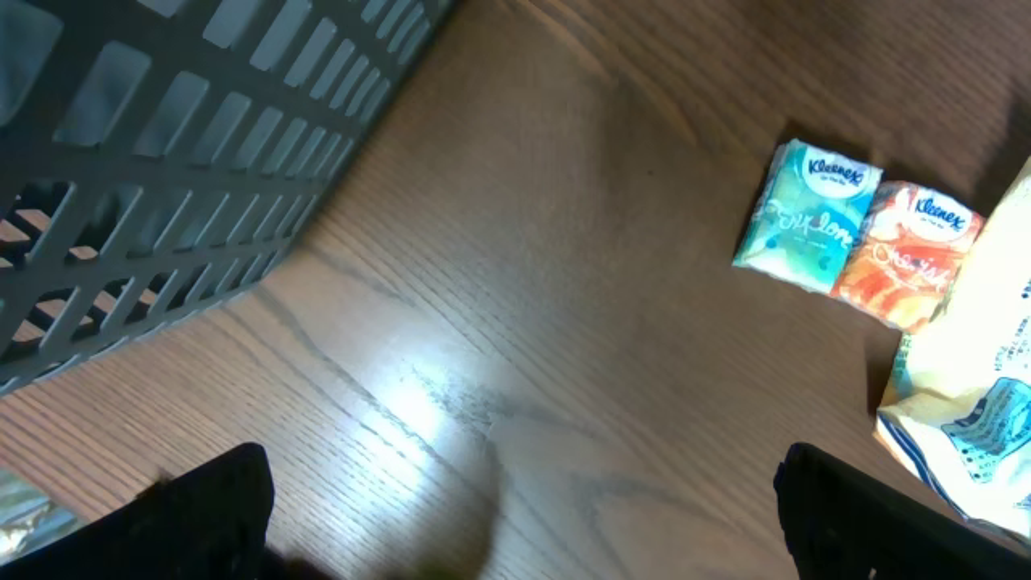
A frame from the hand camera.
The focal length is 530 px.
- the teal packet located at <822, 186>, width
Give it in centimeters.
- About 5.4 cm across.
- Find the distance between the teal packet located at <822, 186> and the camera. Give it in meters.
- Its depth is about 0.281 m.
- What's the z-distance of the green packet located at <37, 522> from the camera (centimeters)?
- About 35.4 cm from the camera.
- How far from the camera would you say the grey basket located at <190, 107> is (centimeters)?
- It's about 15.4 cm away.
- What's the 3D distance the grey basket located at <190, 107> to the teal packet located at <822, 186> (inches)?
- Roughly 11.5 in.
